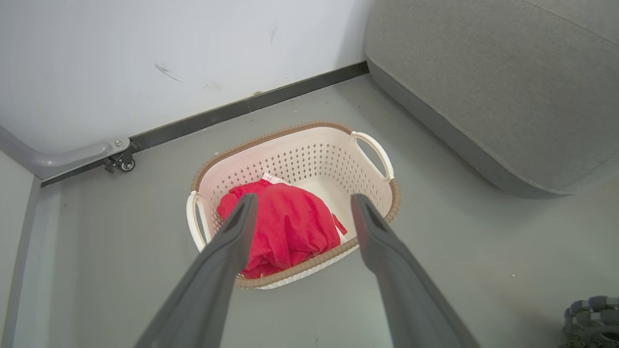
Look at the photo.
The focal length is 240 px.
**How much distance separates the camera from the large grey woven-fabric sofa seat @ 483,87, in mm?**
roughly 385 millimeters

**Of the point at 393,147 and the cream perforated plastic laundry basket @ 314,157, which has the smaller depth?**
the cream perforated plastic laundry basket @ 314,157

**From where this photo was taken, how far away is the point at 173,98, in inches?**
roughly 21.7 inches

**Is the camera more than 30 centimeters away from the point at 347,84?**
yes

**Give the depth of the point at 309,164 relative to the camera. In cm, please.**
roughly 49.0 centimeters

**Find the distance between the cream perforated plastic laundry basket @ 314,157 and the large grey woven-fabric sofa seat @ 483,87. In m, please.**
roughly 0.316 meters

